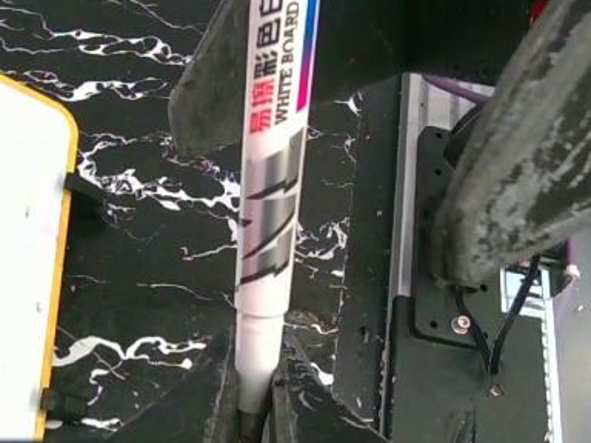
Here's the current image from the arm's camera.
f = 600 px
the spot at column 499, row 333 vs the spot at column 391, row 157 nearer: the spot at column 499, row 333
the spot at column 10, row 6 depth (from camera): 519 mm
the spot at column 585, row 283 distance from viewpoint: 503 mm
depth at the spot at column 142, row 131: 484 mm
